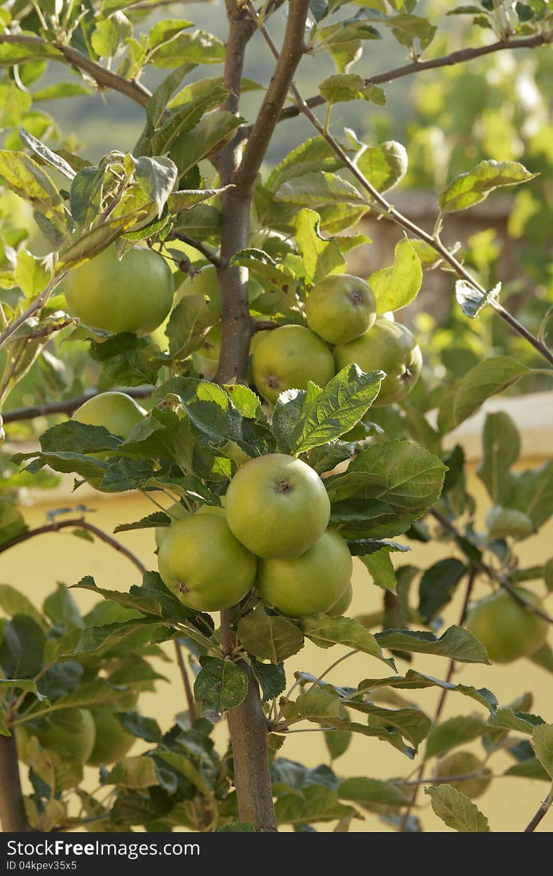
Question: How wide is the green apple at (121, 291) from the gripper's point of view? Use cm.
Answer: 6.9

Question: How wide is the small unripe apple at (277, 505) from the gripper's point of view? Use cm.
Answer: 5.9

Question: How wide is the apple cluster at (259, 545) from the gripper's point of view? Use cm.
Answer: 10.6

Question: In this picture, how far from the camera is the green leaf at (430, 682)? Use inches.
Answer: 35.5

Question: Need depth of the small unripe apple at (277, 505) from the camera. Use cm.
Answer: 83.2

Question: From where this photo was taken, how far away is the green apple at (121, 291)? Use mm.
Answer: 960

